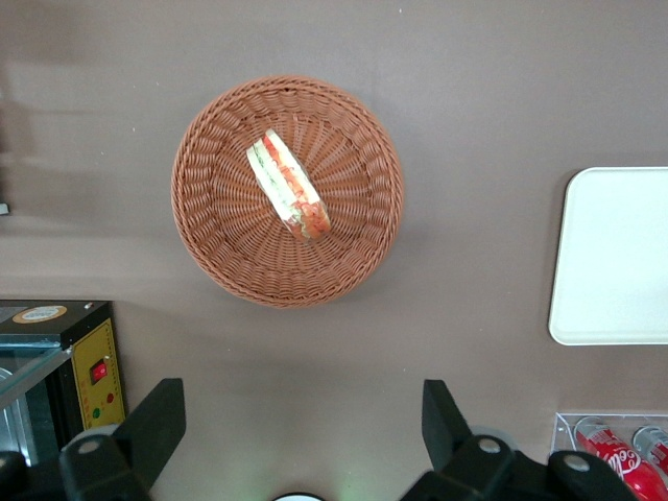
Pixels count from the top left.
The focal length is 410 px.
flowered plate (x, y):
No flowered plate in view.
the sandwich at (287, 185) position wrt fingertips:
1.7 inches left; 3.2 inches up; 12.5 inches forward.
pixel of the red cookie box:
Red cookie box not visible.
